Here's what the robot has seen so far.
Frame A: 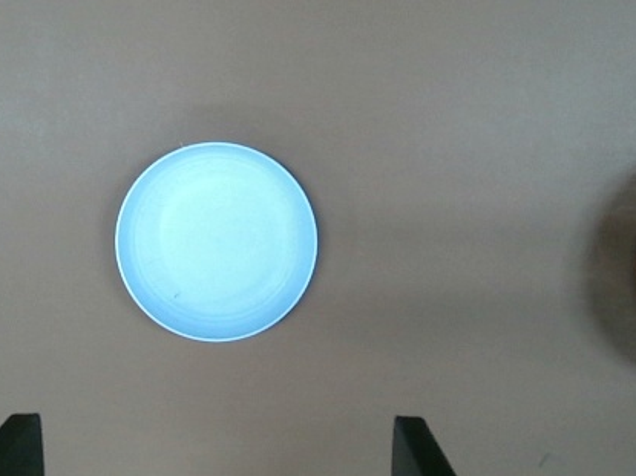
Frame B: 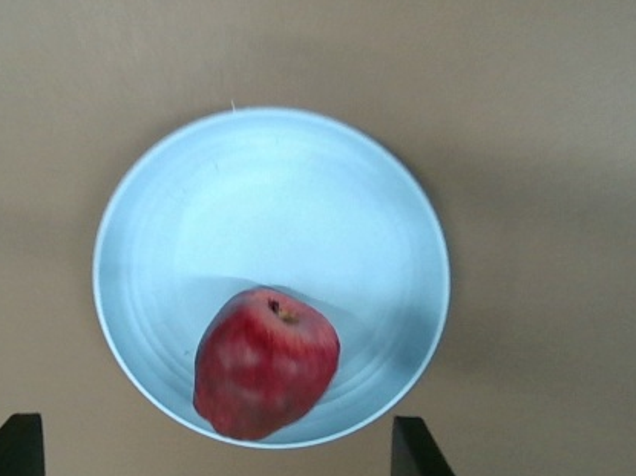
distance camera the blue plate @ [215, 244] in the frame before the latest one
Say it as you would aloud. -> Sixty centimetres
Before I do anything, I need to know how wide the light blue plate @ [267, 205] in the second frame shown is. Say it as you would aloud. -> Twenty centimetres
